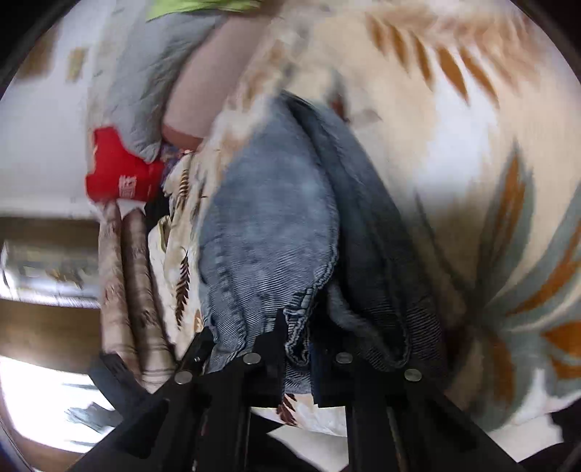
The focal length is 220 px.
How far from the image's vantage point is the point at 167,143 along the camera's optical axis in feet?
2.103

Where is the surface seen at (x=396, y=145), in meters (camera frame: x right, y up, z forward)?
(0.061, 0.065, 0.113)

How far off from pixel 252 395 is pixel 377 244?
0.089m

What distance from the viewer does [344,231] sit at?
4.53 inches

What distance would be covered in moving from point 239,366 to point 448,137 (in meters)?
0.147

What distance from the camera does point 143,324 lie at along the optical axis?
0.566 m

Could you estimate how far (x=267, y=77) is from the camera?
28.5 centimetres

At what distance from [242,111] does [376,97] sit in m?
0.310

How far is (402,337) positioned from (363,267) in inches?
1.59

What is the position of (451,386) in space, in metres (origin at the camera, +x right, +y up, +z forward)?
(0.081, -0.068, 0.078)

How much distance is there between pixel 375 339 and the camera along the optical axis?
92mm

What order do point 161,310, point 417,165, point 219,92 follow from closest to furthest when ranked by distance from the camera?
point 417,165 → point 219,92 → point 161,310

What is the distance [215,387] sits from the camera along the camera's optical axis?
0.202 ft

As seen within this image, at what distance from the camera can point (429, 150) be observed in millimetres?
97

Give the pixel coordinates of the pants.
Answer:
(268, 232)

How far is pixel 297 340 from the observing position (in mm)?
99

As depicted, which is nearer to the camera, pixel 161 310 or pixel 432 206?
pixel 432 206

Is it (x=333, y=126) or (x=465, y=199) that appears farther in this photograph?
(x=333, y=126)
